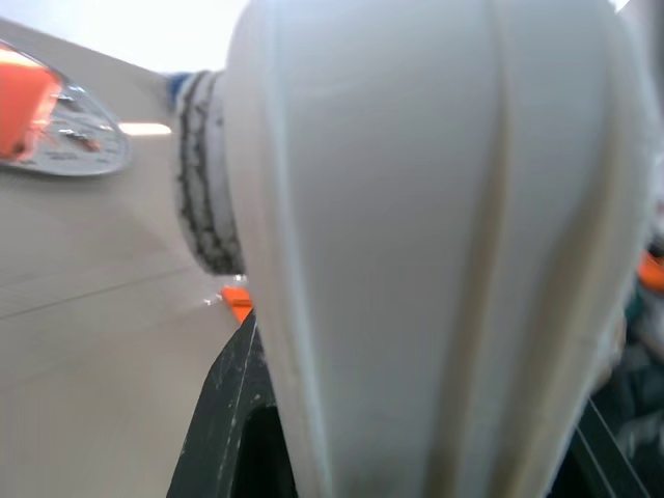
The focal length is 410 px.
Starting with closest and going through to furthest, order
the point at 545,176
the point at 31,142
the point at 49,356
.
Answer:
the point at 545,176 → the point at 49,356 → the point at 31,142

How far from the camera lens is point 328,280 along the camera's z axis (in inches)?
2.07

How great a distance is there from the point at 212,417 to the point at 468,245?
0.145ft

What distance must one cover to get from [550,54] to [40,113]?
391mm

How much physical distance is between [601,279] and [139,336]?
0.273m

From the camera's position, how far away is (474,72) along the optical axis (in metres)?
0.049

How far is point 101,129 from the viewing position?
0.447m

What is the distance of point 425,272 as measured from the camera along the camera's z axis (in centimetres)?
5.2

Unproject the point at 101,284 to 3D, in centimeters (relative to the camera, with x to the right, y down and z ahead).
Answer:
(-16.0, 2.4, 28.2)

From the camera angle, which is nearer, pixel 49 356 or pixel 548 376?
pixel 548 376

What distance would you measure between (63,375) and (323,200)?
0.232 metres

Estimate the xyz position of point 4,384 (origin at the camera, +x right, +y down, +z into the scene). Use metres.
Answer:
(-0.159, 0.065, 0.196)

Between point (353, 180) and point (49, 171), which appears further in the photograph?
point (49, 171)

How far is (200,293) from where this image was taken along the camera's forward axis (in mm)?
338

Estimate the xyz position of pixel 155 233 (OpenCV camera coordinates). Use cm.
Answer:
(-15.8, -1.5, 36.4)

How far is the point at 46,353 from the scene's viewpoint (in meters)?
0.222

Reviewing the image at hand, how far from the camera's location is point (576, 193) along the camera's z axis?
0.050 meters

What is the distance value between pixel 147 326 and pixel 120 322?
1.7 cm

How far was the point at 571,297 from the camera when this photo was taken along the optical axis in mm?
53

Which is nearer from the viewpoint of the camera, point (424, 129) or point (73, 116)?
point (424, 129)

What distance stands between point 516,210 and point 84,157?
16.84 inches

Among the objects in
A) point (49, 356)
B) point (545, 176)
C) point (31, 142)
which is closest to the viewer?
point (545, 176)

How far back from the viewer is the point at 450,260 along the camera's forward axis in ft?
0.170
